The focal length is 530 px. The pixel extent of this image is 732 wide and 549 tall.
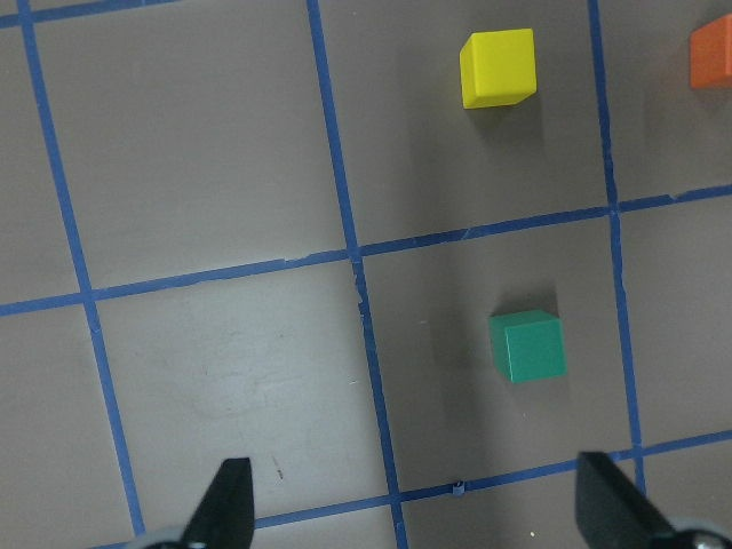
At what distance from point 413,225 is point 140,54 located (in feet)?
0.909

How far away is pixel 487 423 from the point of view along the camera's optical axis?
50.6cm

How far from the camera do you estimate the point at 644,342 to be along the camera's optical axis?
50.6 cm

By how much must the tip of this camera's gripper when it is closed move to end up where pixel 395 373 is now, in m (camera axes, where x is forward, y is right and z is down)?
(0.335, 0.012, 0.033)

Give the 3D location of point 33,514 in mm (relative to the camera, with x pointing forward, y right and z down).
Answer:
(490, -311, 221)

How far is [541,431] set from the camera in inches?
20.06

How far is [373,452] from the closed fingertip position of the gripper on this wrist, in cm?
35.9

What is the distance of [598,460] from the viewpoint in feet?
0.447

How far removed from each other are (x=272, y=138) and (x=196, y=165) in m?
0.071

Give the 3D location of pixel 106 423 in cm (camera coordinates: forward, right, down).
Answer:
(48.4, -24.0, 13.5)

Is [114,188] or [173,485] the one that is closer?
[114,188]

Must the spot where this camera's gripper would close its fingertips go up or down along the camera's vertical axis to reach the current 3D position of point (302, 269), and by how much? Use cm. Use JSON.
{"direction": "up", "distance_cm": 6.4}

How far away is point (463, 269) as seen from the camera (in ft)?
1.600

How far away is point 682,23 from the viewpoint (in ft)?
1.554

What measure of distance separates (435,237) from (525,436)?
0.692ft

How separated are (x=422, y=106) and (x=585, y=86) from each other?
0.486ft

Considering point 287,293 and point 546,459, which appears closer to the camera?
point 287,293

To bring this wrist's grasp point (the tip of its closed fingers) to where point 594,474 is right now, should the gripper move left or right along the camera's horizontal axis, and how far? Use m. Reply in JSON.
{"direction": "right", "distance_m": 0.044}

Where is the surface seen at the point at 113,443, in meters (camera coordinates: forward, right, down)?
(0.487, -0.234, 0.153)

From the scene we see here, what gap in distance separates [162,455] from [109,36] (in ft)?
1.225

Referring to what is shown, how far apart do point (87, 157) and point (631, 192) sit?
48.7cm

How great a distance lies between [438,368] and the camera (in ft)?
1.630

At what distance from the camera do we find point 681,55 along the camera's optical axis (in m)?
0.477

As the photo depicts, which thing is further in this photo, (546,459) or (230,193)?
(546,459)

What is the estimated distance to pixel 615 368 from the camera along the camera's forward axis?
1.664ft
